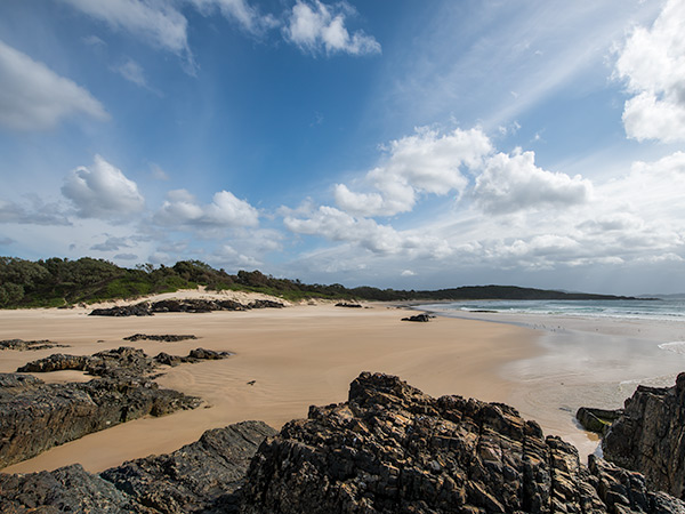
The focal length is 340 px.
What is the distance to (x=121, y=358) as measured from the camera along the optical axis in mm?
11133

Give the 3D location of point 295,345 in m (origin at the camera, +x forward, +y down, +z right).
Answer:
(16.01, 4.20, -2.10)

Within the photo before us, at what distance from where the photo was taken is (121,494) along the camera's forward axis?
351cm

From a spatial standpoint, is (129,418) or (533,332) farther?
(533,332)

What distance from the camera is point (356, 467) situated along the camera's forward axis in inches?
120

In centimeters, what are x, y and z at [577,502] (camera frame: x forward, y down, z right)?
(262, 206, 198)

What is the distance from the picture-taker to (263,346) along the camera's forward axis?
51.5ft

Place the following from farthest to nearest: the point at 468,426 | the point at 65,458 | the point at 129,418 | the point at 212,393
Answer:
the point at 212,393 → the point at 129,418 → the point at 65,458 → the point at 468,426

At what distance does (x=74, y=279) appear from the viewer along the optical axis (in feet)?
131

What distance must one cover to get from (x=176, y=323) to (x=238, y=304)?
15806 millimetres

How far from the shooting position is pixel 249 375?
1064cm

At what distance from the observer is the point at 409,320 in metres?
31.4

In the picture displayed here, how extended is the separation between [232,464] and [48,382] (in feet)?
24.0

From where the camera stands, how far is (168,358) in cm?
1208

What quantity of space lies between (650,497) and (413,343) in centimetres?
1447

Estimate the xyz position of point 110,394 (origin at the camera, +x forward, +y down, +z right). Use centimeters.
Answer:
(688, 265, -438)

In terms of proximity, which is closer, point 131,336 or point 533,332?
point 131,336

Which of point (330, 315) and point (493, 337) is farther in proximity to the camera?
point (330, 315)

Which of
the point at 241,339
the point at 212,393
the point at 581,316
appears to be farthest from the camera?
the point at 581,316

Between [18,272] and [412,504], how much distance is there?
1860 inches

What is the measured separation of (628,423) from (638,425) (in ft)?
0.52

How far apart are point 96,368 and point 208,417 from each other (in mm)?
5061

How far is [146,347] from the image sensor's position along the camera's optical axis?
15153 millimetres
